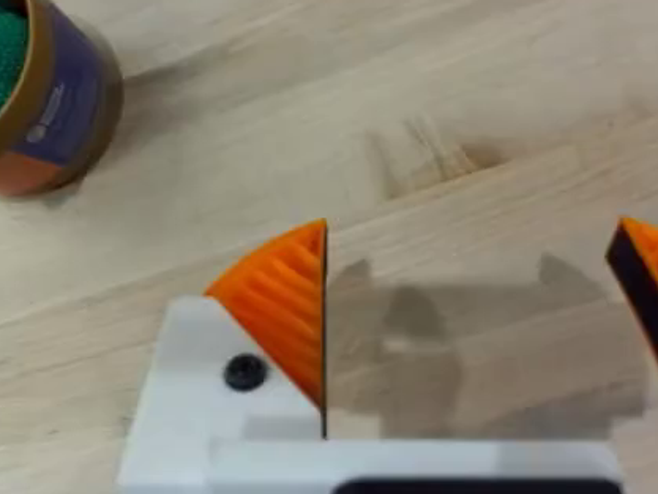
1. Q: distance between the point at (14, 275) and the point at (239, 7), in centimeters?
It comes to 20.0 centimeters.
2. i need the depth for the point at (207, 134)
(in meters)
0.331 meters or so.
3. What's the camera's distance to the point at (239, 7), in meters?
Depth: 0.338 meters.
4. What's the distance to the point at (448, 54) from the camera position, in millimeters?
That's 314 millimeters.
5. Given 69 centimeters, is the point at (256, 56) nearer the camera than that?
Yes.
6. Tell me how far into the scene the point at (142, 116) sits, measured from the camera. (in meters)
Roughly 0.335 meters from the viewpoint.
